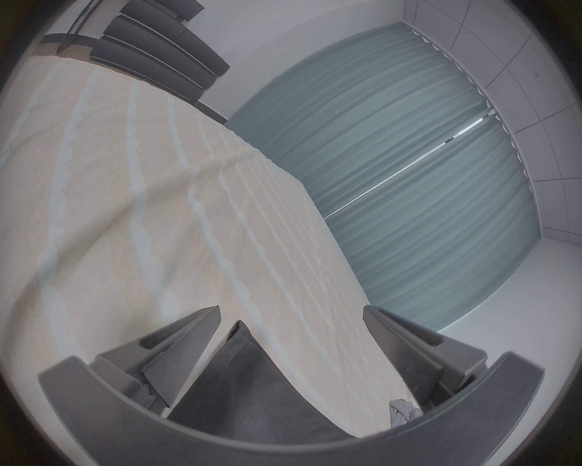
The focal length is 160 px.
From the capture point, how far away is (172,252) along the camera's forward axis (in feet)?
0.383

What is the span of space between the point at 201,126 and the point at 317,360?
482 millimetres

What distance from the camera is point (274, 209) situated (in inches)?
15.04

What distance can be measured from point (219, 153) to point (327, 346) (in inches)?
16.57

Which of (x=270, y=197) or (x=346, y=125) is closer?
(x=270, y=197)

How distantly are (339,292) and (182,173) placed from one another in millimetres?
510

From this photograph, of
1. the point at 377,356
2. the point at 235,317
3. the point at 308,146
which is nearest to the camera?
the point at 235,317

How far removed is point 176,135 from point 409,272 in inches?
65.77

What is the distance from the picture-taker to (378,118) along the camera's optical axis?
1108mm

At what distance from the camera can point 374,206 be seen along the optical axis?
4.020 ft

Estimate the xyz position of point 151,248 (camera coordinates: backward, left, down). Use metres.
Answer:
(-0.101, 0.112, 0.012)

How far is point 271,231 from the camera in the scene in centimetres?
30.2

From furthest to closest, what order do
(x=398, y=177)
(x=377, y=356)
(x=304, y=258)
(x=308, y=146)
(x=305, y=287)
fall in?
(x=308, y=146) > (x=398, y=177) > (x=377, y=356) > (x=304, y=258) > (x=305, y=287)

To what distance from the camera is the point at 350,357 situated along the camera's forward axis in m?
0.289

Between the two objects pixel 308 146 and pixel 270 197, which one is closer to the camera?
pixel 270 197

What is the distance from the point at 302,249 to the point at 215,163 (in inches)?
10.77

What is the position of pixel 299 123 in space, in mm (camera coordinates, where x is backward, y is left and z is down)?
(-1359, -96, -1086)

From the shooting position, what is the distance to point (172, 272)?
10.9 centimetres

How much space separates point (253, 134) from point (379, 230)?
5.322 ft

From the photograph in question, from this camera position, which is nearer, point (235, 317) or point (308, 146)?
point (235, 317)

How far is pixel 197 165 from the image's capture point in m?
0.205

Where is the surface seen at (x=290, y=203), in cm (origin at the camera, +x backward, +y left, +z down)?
(-54.9, -0.2, -10.6)

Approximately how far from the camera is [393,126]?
1.075 metres
